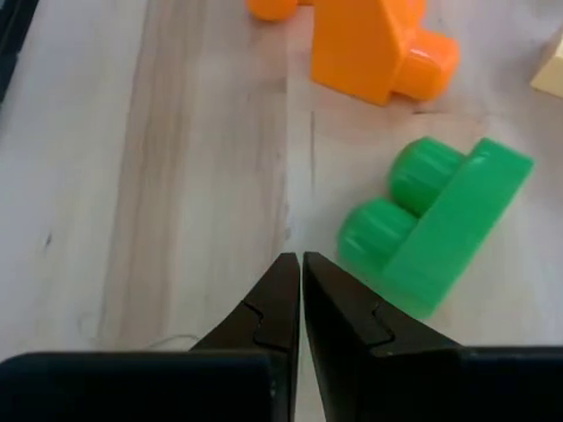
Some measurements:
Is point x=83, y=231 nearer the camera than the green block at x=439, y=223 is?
No

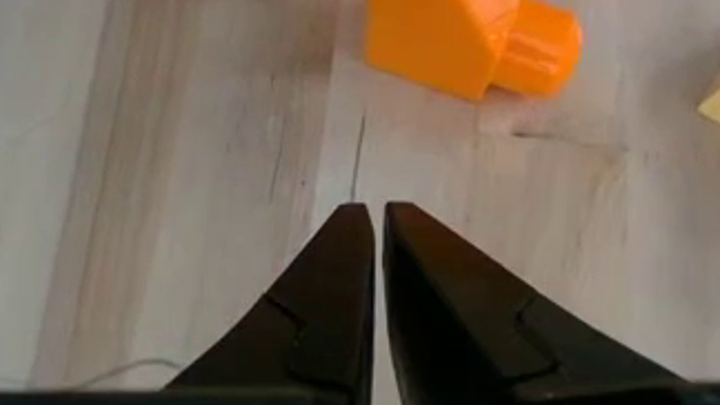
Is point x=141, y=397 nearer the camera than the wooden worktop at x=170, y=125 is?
Yes

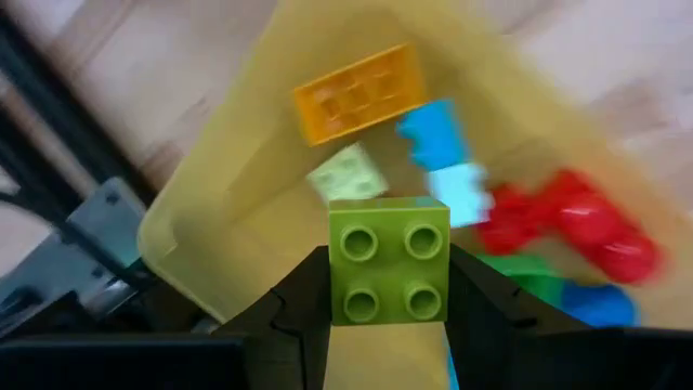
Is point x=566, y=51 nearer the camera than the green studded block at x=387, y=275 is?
No

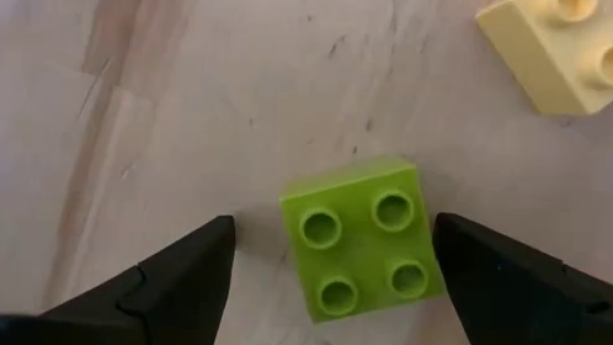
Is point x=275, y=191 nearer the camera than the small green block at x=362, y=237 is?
No

